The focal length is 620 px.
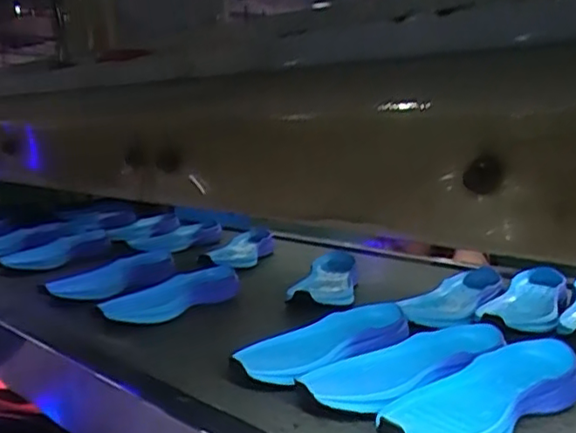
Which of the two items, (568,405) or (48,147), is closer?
(48,147)

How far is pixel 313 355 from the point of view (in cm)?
69.9

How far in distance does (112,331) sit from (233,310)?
0.198 meters

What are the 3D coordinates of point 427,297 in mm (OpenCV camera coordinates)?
(211, 122, 935)

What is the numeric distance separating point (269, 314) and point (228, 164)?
25.13 inches

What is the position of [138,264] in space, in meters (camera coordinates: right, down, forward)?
(-0.280, 0.089, 1.156)

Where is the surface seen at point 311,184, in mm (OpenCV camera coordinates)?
(15, -20, 391)

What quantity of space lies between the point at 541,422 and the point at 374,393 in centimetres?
15.8

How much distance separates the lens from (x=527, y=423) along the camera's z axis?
0.579 m

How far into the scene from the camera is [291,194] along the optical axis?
0.393m

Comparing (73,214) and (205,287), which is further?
(73,214)

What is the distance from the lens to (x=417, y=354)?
0.682m

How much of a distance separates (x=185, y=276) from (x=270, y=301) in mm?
149

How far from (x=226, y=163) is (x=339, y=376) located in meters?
0.375

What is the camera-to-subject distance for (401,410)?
22.31 inches

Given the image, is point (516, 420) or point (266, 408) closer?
point (516, 420)

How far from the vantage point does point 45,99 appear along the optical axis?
22.48 inches

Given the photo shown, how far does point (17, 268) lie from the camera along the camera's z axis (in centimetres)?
126.6

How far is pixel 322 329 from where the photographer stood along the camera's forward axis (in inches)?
29.97

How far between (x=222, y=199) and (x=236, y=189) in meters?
0.012

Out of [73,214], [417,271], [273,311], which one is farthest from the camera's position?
[73,214]

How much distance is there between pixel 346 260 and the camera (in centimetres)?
122.5

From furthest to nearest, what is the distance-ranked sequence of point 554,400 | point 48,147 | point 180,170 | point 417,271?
point 417,271 > point 554,400 > point 48,147 > point 180,170
